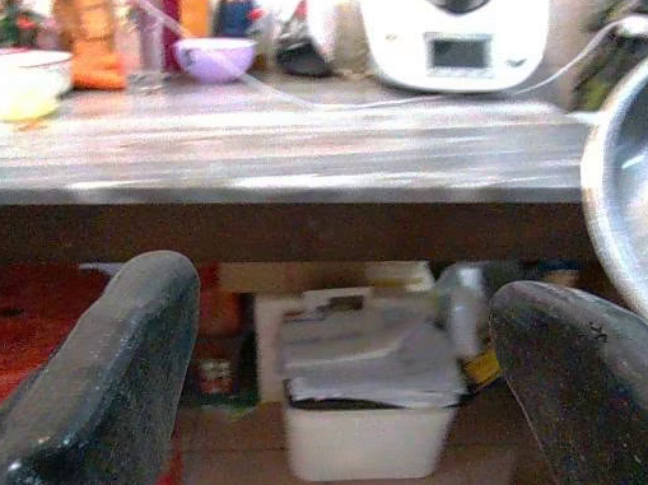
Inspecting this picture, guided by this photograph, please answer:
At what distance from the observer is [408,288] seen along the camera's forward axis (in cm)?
107.8

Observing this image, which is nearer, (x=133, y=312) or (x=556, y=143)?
(x=133, y=312)

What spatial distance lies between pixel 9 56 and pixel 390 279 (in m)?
0.75

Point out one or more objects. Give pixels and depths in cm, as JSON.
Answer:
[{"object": "white bin", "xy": [367, 443], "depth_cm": 93.3}]

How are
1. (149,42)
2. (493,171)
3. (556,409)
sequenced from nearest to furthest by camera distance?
1. (556,409)
2. (493,171)
3. (149,42)

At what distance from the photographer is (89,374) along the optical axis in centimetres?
6.2

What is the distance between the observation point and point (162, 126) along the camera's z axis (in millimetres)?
611

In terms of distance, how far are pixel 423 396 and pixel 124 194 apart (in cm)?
63.7

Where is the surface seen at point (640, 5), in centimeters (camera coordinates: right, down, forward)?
(53.6, -40.0, 88.3)

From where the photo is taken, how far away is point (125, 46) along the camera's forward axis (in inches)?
29.47

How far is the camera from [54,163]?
0.48m

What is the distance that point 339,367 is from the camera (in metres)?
0.90

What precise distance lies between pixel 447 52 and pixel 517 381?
78.4cm

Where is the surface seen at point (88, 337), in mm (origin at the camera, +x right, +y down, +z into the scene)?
(-31, 13, 68)

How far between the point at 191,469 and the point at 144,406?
40.79 inches

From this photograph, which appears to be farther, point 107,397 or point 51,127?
point 51,127

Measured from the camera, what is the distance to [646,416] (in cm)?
6.4

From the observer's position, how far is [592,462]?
74 millimetres
